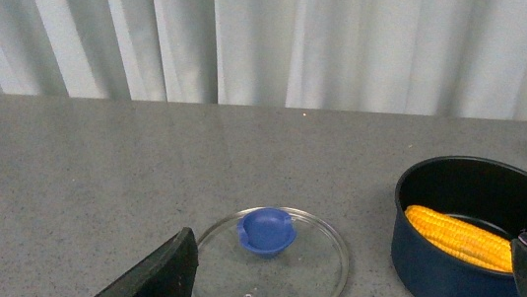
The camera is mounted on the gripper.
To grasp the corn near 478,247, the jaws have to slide right.
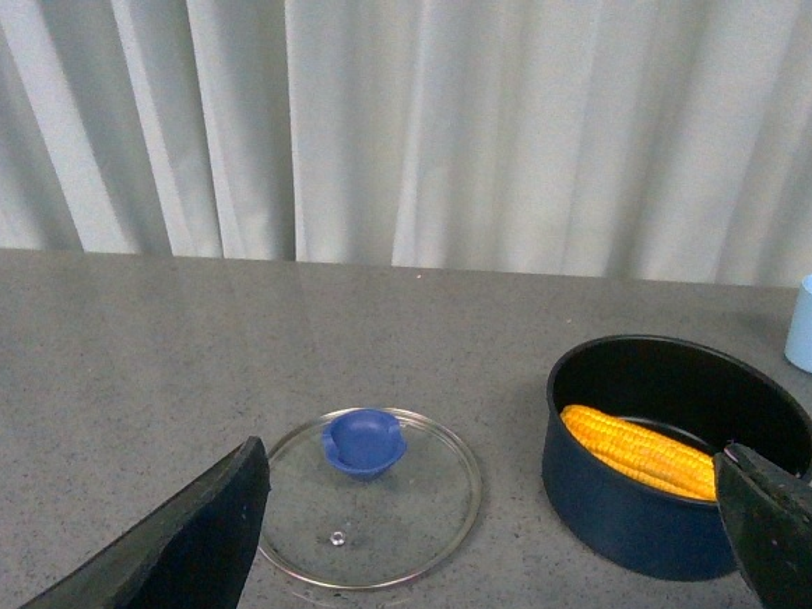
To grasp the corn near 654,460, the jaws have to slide right.
